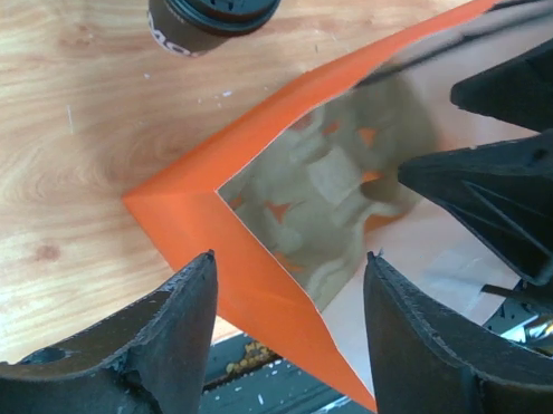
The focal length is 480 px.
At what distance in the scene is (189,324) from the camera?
0.106 m

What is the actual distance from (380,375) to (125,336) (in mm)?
65

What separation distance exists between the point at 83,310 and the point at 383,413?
0.324 m

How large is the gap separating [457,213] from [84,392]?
195 mm

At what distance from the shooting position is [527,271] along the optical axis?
0.201m

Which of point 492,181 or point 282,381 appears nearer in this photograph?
point 492,181

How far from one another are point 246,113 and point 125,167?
11.2 centimetres

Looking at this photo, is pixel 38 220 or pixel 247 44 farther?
pixel 247 44

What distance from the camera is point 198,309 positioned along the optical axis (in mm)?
116

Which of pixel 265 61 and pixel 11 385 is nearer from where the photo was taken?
pixel 11 385

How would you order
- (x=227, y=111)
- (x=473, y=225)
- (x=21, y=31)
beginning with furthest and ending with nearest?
(x=227, y=111)
(x=21, y=31)
(x=473, y=225)

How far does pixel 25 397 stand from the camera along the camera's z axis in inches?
1.75

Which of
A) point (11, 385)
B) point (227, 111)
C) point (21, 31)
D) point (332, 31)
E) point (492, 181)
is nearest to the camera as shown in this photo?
point (11, 385)

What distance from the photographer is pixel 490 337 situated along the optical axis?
86 millimetres

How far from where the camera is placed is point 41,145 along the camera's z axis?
374 mm

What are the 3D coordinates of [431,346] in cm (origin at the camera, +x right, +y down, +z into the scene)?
(2.6, 2.4, 8.0)

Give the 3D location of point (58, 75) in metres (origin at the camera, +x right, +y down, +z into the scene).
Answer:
(-0.168, -0.102, 0.379)

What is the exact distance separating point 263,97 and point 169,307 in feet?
1.211

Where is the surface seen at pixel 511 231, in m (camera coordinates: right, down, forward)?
(0.101, 0.011, 0.203)

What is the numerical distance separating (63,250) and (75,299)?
4.0 cm

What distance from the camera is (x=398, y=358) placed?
0.101 m

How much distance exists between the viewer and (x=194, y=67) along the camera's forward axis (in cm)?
42.3

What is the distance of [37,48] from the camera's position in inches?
14.70
